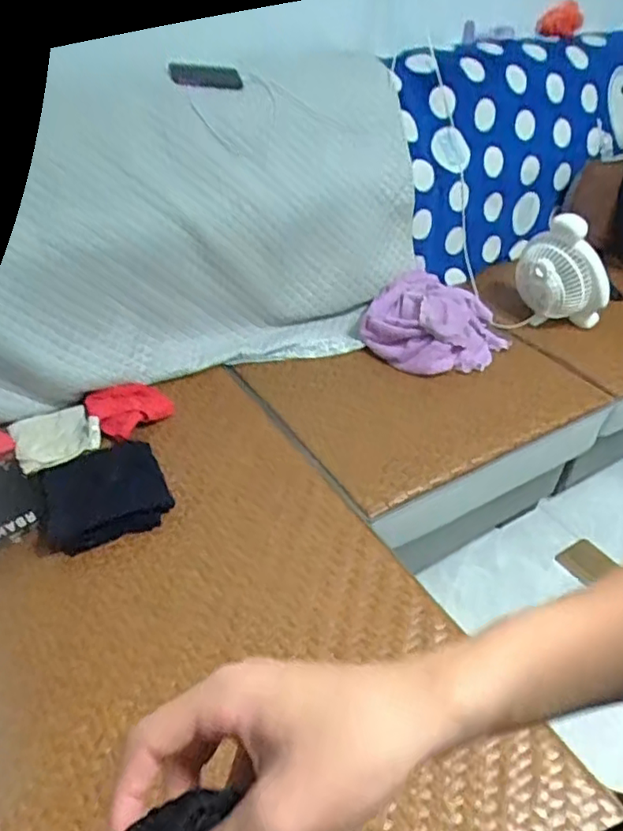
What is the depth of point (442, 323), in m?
1.488
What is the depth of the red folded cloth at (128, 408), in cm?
130.7
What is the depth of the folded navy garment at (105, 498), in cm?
113.1
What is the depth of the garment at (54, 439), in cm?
125.4
